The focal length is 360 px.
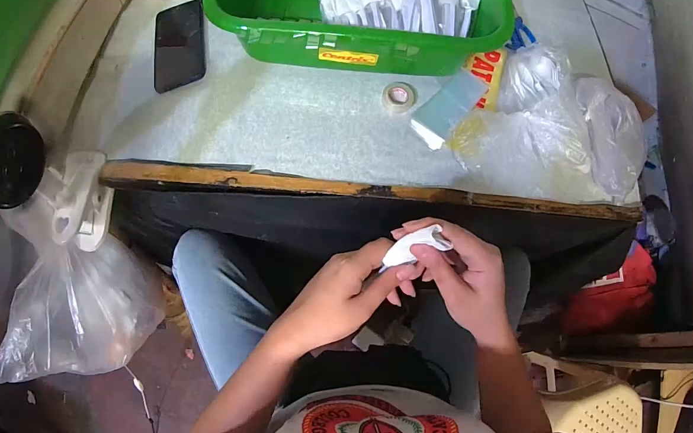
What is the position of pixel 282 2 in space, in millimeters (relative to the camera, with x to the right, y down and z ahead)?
(-111, -334, 496)

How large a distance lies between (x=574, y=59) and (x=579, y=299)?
840mm

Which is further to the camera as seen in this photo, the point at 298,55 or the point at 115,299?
the point at 115,299

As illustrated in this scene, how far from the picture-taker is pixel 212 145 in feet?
1.449

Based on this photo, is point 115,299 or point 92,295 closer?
point 92,295

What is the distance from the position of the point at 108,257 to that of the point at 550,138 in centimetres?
72.2

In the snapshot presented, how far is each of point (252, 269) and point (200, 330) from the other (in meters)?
0.141

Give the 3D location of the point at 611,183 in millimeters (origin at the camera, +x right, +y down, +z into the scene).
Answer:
(373, -47, 414)

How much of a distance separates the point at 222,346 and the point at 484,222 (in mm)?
475

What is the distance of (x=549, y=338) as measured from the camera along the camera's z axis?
1.110 meters

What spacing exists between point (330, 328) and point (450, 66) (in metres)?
0.370

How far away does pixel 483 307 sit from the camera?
30.2 cm

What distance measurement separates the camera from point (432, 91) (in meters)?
0.473

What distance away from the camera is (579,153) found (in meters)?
0.413

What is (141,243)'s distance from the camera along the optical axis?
0.710 m

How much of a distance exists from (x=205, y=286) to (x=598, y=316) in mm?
1214

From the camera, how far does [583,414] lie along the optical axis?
19.58 inches

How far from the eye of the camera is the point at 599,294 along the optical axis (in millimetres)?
978

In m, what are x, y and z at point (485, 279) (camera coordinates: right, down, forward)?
(0.121, 0.056, 0.301)

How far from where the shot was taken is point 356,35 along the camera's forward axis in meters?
0.349
